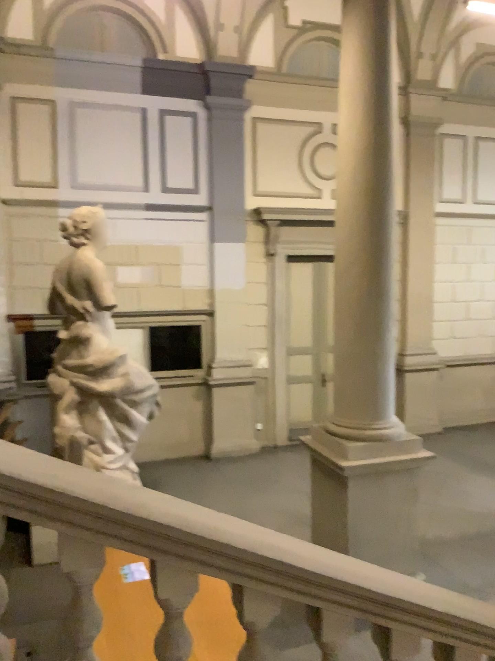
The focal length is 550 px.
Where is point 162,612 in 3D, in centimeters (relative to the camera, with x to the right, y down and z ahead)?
(-28, 92, 179)

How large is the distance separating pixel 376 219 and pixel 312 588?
138 inches

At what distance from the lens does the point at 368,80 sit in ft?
15.0

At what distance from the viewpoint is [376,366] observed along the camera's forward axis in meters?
4.75

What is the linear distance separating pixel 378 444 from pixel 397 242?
68.2 inches

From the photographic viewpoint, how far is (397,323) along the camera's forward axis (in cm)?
486

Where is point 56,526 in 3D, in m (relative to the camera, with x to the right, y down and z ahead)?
(-0.54, 0.55, 1.54)

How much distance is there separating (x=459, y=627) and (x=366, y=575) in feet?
1.23

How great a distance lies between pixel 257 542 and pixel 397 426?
342cm

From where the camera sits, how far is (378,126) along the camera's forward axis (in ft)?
15.2

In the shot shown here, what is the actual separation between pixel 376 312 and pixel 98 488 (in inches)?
139

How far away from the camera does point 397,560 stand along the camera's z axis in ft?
14.7

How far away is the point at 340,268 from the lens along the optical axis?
15.3 feet

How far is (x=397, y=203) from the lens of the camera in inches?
187

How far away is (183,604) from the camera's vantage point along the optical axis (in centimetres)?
177

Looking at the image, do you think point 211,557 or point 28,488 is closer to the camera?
point 28,488

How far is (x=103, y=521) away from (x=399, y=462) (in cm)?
361

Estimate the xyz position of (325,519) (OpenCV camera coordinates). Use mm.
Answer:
(681, 1697, 4922)

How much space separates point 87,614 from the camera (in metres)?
1.63
